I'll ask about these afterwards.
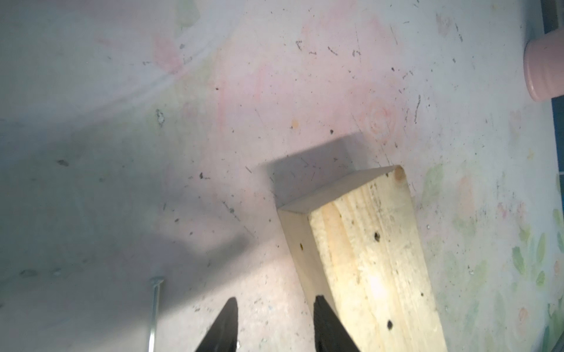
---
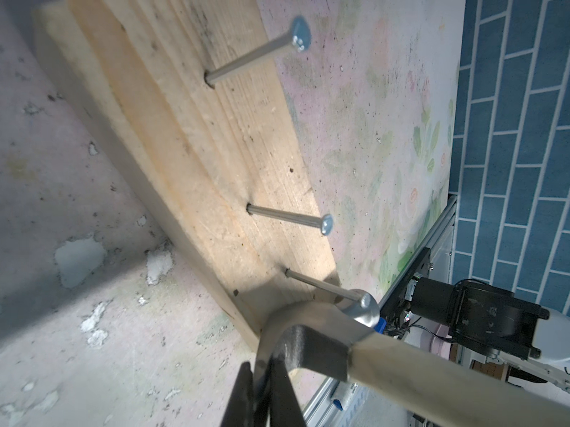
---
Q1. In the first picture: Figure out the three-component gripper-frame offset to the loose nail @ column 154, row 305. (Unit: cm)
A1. 6.4 centimeters to the left, 1.0 centimeters down, 0.4 centimeters forward.

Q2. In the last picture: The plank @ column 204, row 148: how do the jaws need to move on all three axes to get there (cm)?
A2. 2.3 centimeters to the left, 7.1 centimeters up, 4.0 centimeters forward.

